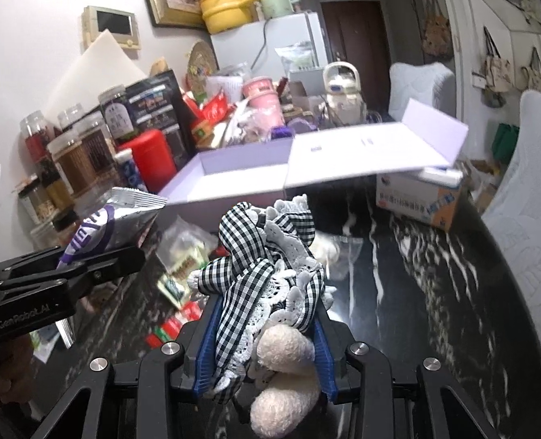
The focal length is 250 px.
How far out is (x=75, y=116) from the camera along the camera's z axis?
33.9 cm

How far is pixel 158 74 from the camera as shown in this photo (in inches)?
17.95

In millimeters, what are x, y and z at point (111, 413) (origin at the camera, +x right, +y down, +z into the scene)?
(-48, 57, 46)

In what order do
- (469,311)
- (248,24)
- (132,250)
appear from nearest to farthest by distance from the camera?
(132,250), (469,311), (248,24)

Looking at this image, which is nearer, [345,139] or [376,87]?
[345,139]

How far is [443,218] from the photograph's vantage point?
0.867ft

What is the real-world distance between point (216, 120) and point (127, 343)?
55.2 centimetres

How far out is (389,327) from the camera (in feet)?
0.63

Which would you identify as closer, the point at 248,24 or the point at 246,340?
the point at 246,340

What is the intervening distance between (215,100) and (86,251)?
2.113ft

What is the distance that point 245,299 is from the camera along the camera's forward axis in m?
0.10

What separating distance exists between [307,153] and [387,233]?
176mm

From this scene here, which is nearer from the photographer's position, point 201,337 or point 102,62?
point 201,337

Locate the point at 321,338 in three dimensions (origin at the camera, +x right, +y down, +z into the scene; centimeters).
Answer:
(1.9, 4.3, 8.1)

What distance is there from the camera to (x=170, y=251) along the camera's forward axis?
30.3cm

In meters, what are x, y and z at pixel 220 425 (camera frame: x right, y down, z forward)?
(-0.039, 0.163, 0.145)

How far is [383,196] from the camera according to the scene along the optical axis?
324mm

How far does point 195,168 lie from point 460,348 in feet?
1.79

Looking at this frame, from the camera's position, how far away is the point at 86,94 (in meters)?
0.43

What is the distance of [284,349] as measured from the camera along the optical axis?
0.257ft

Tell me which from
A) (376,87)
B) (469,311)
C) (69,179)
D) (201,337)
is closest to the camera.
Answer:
(201,337)

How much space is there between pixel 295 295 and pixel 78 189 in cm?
39.2

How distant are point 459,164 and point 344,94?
1.51m
